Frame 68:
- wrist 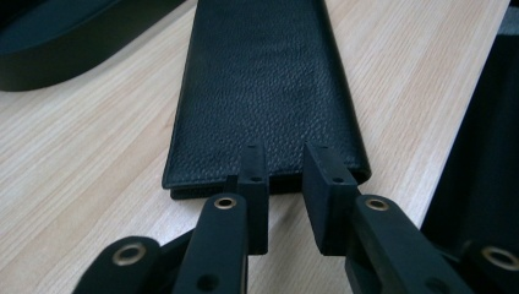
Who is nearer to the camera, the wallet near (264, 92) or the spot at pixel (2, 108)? the wallet near (264, 92)
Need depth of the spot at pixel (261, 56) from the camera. The camera is 163 mm from the spot at pixel (261, 56).
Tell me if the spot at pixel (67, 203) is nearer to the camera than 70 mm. No.
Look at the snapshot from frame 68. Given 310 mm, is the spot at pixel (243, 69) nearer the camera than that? Yes.
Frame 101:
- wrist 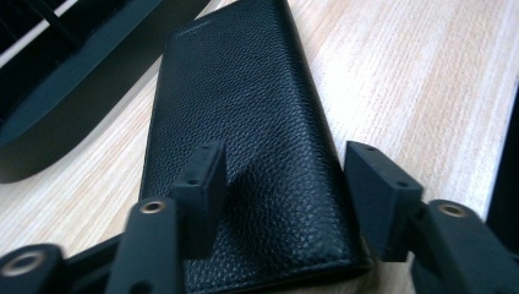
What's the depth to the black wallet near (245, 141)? Around 118 mm.
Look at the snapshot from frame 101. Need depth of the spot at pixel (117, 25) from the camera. 297 mm or so.
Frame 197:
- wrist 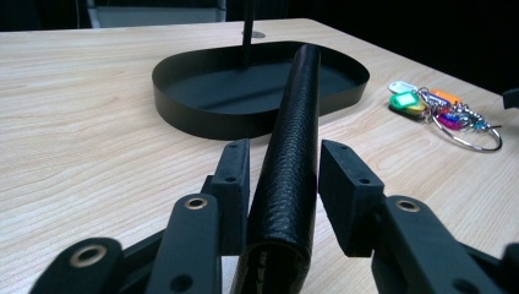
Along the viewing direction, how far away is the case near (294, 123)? Close to 144 mm.
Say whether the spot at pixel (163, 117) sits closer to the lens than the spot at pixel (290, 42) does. Yes.
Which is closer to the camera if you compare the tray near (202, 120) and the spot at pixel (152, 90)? Pretty sure it's the tray near (202, 120).
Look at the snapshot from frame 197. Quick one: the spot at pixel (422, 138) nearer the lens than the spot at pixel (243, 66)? Yes.
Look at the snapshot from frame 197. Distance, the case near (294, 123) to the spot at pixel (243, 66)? Close to 260 mm.
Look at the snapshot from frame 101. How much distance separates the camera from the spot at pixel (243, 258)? Roughly 97 mm from the viewpoint.
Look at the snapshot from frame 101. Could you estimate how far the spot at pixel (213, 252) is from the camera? 89 mm from the camera.
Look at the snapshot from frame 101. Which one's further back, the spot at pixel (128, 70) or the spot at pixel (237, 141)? The spot at pixel (128, 70).
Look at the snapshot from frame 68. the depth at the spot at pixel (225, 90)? Estimated at 145 mm.
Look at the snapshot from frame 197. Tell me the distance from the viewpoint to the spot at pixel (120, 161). It's roughly 214 mm from the lens.
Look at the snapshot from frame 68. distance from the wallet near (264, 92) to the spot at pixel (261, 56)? Somewhere around 35 mm.
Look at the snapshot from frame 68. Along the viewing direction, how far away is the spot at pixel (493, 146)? About 126 mm.
